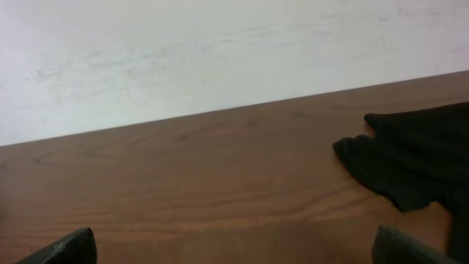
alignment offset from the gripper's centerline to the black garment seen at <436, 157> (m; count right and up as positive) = 0.234, -0.074
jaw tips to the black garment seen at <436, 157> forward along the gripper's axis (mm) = 217
